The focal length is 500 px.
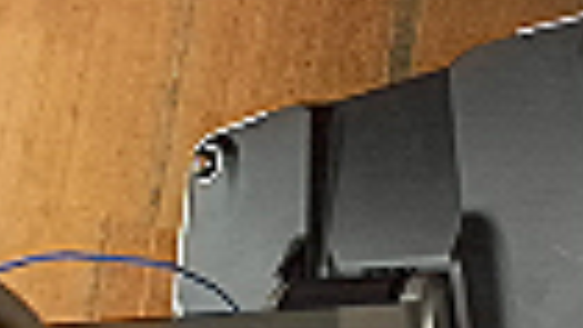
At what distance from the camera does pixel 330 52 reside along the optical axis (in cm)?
96.5

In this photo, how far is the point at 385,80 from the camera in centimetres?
87.5

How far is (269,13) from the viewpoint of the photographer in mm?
1087

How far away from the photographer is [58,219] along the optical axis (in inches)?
59.63

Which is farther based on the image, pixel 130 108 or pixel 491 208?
pixel 130 108

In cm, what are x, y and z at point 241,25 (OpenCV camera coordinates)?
(-10.9, -31.0, 113.8)

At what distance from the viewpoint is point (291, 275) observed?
1.848 feet

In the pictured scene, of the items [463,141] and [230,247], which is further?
[230,247]

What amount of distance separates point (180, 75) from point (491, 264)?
0.98 meters

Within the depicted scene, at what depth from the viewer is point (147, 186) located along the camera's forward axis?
4.131 feet

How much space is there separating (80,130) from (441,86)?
121.7 centimetres

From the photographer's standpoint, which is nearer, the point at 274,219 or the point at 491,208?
the point at 491,208

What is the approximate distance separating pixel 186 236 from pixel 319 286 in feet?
1.04

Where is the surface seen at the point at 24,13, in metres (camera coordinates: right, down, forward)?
(-0.938, -0.533, 1.886)

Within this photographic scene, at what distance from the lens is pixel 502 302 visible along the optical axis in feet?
1.37

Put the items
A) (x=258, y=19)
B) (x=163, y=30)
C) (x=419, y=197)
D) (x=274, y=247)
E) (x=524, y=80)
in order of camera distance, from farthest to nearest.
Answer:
(x=163, y=30), (x=258, y=19), (x=274, y=247), (x=419, y=197), (x=524, y=80)

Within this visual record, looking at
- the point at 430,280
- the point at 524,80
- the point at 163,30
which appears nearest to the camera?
the point at 430,280

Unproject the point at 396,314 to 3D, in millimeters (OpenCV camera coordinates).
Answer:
(78, 111, 364)

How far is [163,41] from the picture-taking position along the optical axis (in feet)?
4.32

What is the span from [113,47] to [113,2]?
14.4cm

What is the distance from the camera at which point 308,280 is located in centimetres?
48.7

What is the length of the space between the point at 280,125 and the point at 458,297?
339 mm

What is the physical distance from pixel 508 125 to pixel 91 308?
3.814 feet
